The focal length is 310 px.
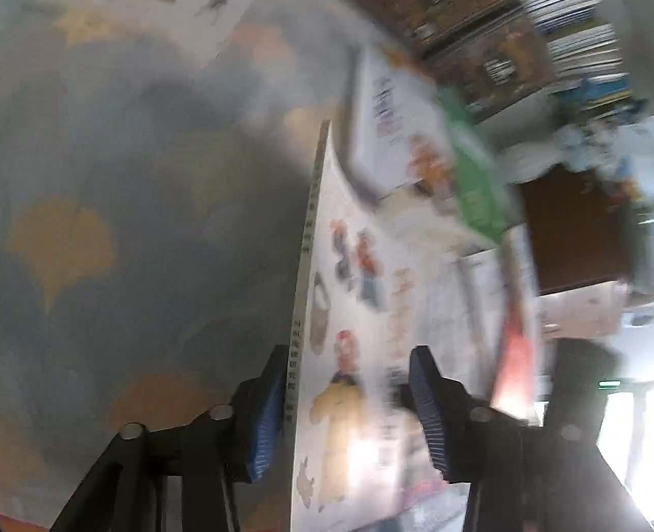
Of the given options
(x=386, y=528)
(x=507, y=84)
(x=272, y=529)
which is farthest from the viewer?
(x=507, y=84)

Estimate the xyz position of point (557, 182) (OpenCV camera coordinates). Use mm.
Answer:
(566, -212, 610)

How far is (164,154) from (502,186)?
0.618 metres

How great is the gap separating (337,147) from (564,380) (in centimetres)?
23.4

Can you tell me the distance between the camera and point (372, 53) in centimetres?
31.7

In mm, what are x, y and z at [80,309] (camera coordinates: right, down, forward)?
(-108, 18, 105)

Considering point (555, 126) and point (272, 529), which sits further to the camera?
point (555, 126)

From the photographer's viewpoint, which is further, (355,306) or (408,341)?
(408,341)

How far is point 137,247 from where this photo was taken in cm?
12.9

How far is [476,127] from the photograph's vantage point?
0.523 metres

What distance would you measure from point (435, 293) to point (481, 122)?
1.662ft

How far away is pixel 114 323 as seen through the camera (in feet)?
0.377

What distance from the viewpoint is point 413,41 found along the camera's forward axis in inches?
15.88

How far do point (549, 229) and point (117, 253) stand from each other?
2.614ft

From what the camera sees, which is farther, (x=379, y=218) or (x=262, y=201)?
(x=379, y=218)

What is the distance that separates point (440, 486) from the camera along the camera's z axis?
0.231m

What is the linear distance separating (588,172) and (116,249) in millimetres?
867

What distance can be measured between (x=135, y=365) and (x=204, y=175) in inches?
4.08

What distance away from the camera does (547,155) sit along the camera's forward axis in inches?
20.82

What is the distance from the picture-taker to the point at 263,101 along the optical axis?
0.195m

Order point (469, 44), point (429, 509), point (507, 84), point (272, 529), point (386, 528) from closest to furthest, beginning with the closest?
point (272, 529) < point (386, 528) < point (429, 509) < point (469, 44) < point (507, 84)

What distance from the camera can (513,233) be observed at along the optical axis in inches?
18.43

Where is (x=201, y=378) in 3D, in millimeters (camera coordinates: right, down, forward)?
(-61, 53, 136)
